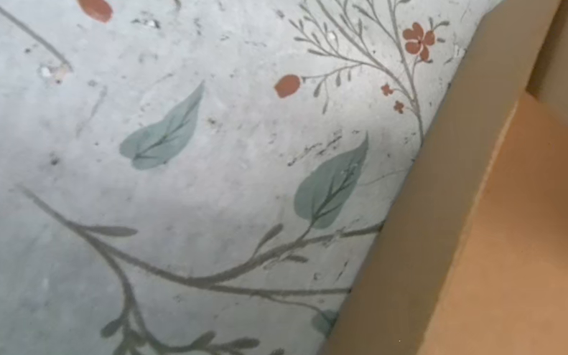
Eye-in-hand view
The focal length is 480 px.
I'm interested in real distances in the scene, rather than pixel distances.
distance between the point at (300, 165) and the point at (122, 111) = 0.046 m
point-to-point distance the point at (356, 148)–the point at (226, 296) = 0.054 m
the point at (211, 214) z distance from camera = 0.139 m
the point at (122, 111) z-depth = 0.138 m
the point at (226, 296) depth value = 0.136 m
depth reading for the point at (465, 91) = 0.143 m
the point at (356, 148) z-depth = 0.150 m
